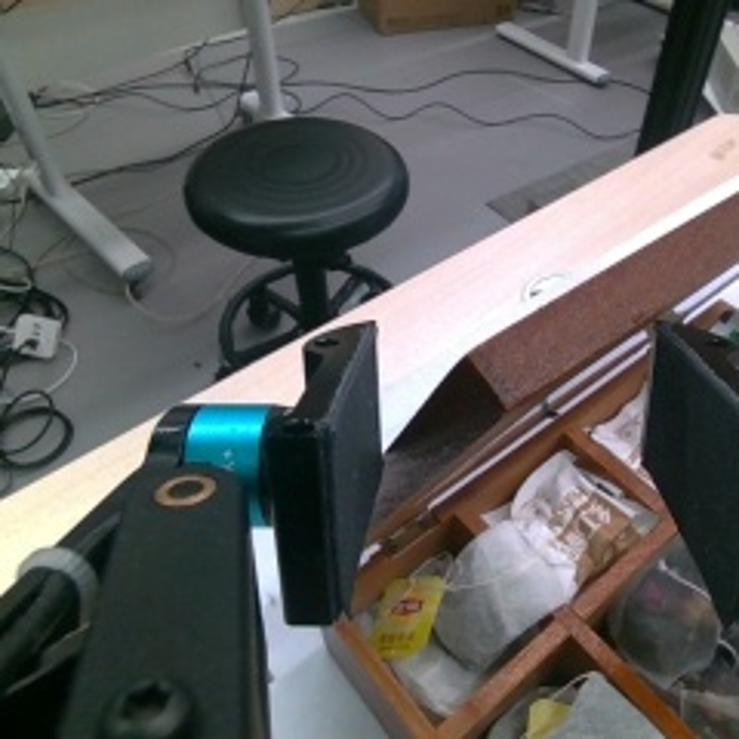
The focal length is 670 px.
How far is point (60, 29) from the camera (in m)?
1.345
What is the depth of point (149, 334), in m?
1.315
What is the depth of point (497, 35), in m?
2.330
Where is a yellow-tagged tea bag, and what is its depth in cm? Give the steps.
Position in the image: (414, 595)
Edges: (393, 657), (417, 577)
Span in pixels = sqrt((417 - 393)**2 + (657 - 577)**2) = 84 px
Actual span ~ 2.9 cm
Depth = focal length * actual span / span in pixels = 670 * 2.9 / 84 = 23.1 cm
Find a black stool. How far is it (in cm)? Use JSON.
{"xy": [300, 180], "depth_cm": 91.4}
